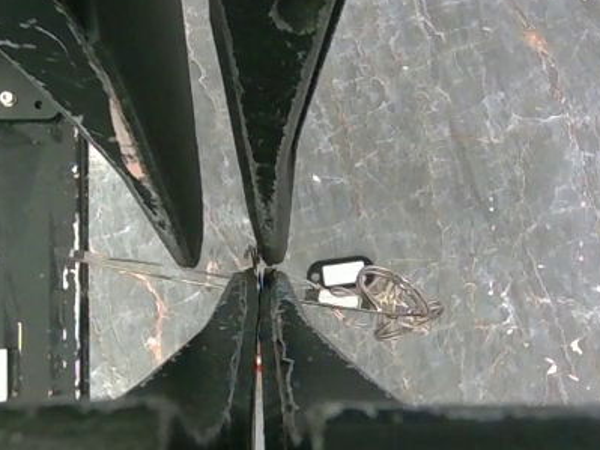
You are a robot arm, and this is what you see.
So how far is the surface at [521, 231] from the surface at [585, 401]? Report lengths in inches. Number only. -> 5.2
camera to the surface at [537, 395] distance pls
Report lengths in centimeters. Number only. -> 48.0
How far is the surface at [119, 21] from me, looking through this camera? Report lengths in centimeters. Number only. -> 10.8
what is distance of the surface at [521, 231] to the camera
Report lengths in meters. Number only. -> 0.486
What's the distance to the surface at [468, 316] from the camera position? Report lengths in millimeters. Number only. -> 476
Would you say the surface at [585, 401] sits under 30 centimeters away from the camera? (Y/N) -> N
